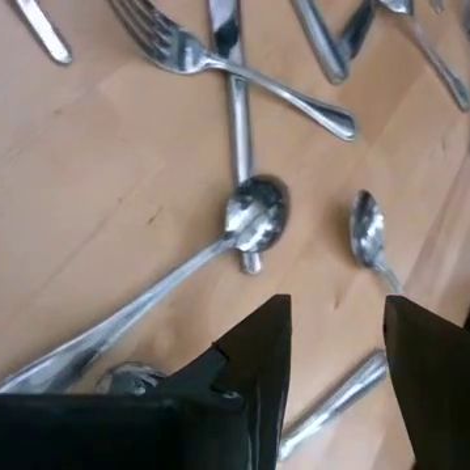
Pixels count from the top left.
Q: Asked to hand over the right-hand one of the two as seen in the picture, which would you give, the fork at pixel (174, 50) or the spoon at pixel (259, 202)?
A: The spoon
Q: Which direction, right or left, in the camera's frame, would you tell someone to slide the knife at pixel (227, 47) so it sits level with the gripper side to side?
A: Right
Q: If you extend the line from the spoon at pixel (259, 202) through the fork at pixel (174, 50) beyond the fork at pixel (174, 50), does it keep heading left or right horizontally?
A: Left
